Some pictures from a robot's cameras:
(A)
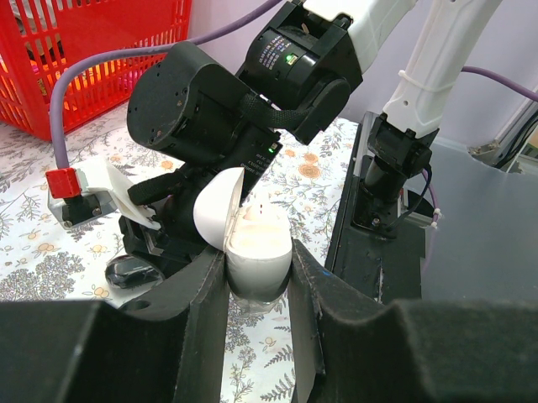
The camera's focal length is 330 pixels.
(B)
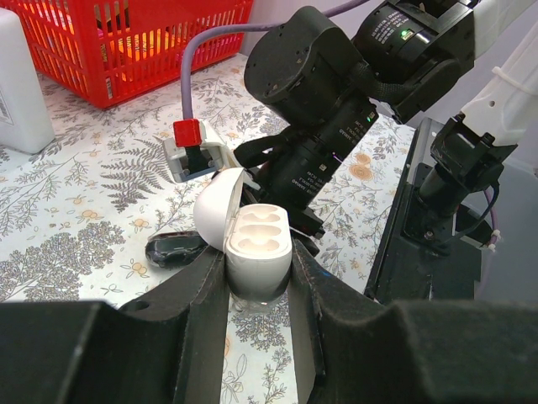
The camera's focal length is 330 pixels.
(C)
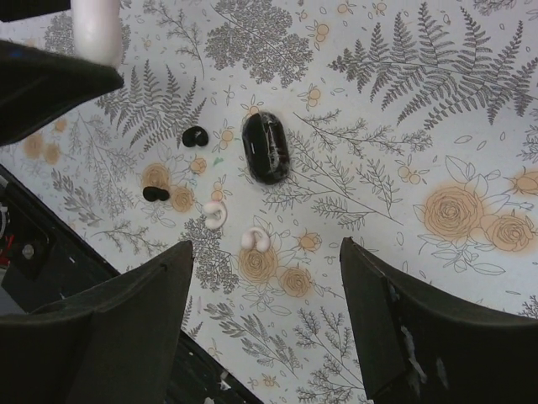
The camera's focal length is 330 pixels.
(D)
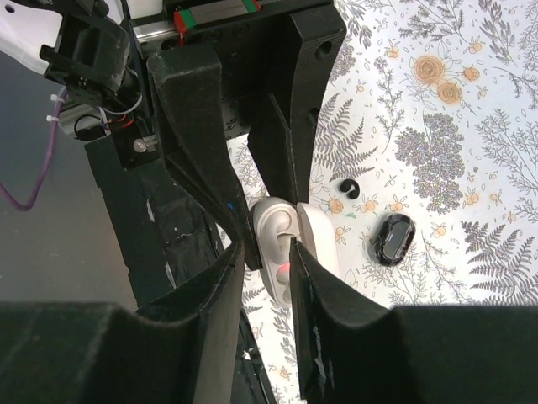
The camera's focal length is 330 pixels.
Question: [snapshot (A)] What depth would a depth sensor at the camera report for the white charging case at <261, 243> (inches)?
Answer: Roughly 4.5 inches.

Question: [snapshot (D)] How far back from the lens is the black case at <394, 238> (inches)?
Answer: That's 15.6 inches.

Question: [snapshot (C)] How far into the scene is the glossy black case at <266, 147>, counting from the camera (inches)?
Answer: Somewhere near 11.4 inches.

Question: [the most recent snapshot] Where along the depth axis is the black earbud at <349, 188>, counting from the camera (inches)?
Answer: It's 16.5 inches away.

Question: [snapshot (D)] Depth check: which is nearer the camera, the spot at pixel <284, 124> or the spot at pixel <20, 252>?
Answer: Going with the spot at pixel <284, 124>.

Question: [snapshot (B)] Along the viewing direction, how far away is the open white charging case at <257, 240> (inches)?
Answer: Roughly 4.7 inches from the viewpoint.

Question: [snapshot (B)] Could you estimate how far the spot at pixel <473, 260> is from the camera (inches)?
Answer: The depth is 18.0 inches.

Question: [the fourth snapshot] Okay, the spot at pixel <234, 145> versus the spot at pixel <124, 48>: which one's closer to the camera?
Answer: The spot at pixel <124, 48> is nearer.

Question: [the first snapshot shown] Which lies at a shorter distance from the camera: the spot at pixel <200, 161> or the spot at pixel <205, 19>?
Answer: That's the spot at pixel <200, 161>.

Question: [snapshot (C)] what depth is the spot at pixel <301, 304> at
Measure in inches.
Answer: I'd say 11.7 inches.

